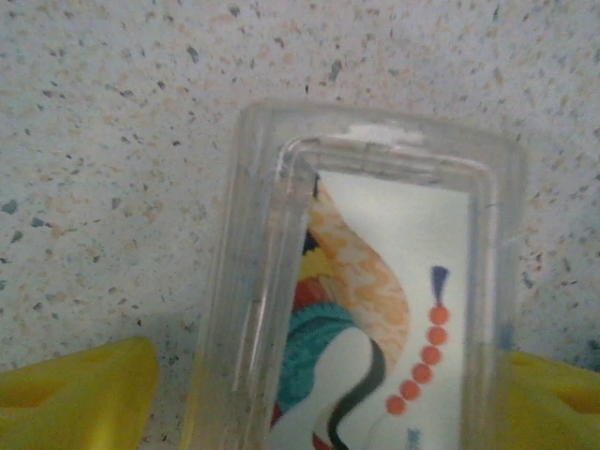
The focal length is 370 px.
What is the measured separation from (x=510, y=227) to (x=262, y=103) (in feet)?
0.305

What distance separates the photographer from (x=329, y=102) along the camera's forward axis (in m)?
0.120

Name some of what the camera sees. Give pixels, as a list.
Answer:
- square bottle [375, 310]

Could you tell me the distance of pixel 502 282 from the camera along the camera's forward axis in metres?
0.121

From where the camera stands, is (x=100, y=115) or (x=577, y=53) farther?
(x=577, y=53)

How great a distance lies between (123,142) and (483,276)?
0.402 ft

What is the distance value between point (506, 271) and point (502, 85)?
66 mm

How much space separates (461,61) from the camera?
0.419ft

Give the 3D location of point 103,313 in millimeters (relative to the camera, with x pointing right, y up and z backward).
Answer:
(-58, -26, -106)

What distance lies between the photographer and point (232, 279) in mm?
111

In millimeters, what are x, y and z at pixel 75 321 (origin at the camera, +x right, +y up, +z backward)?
(-65, -28, -105)

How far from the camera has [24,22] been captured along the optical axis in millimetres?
112

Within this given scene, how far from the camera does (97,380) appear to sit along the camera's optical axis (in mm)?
69

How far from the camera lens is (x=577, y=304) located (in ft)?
0.407

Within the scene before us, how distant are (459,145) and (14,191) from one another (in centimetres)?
14.1

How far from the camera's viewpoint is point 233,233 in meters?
0.113

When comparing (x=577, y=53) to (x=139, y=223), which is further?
(x=577, y=53)
